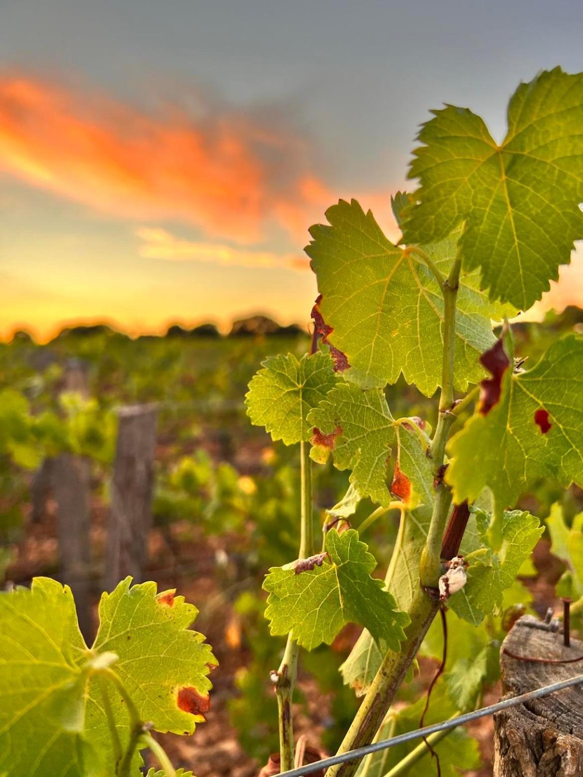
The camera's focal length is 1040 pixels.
For my depth test, please say which of point (429, 162) and the wooden vineyard post at pixel (74, 510) is the farther object. -> wooden vineyard post at pixel (74, 510)
Give me the range from the camera to the brown spot on leaf at pixel (497, 373). In cm, please. Just the number. -> 63.5
Say the depth of the vine stem at pixel (442, 438). In cm, please. Just the number. -> 72.6
How far back from the lens is point (331, 605) (cm)? Just the number. -> 77.4
What is the distance between the vine stem at pixel (442, 438) and the wooden vineyard post at pixel (74, 510), measured point to point (cm)? Just the number. -> 308.4
Based on this photo, what's the distance between point (331, 605) and the brown spot on leaf at pixel (497, 373) (cm)? Just the number. -> 24.1
How far into the scene is point (371, 462), counting from the camera (cm)? Just the number. -> 77.0
Depth reading at point (392, 443) (cm)? Just the number. -> 77.3
